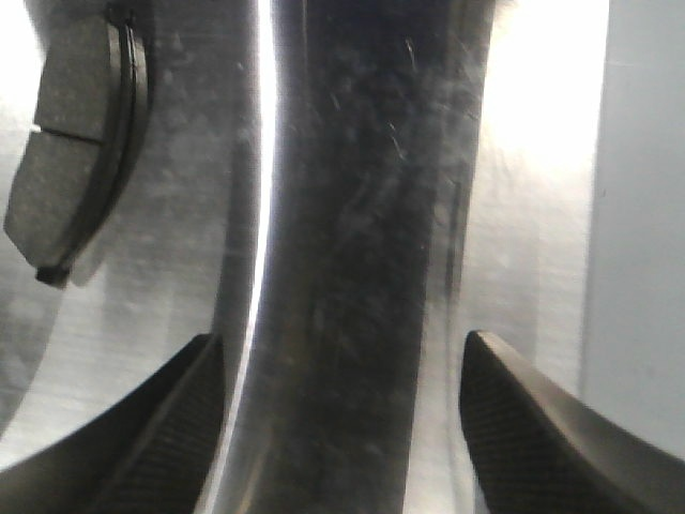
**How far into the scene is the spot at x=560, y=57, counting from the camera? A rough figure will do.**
19 centimeters.

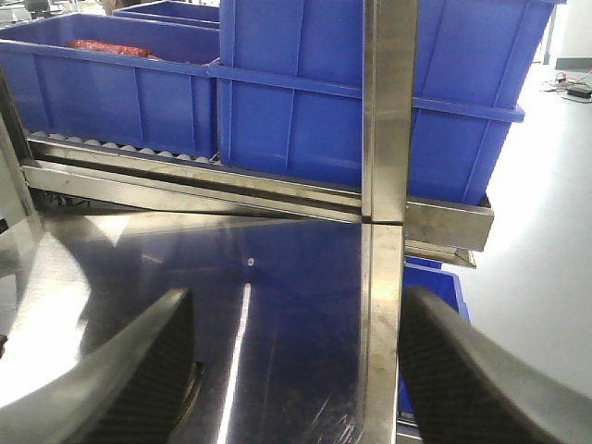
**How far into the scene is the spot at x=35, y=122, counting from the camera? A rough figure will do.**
88 centimeters.

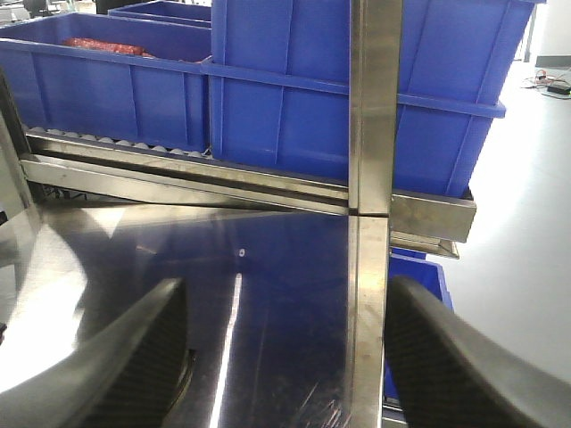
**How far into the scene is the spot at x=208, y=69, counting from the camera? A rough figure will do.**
71 centimeters.

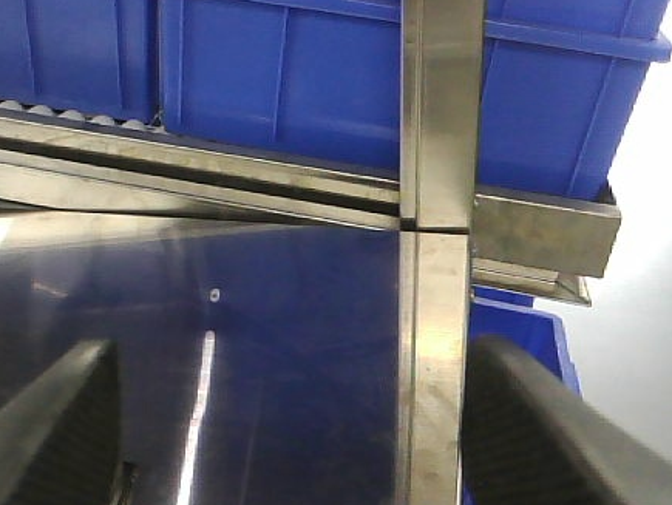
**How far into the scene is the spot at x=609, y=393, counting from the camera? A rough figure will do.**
146 centimeters.

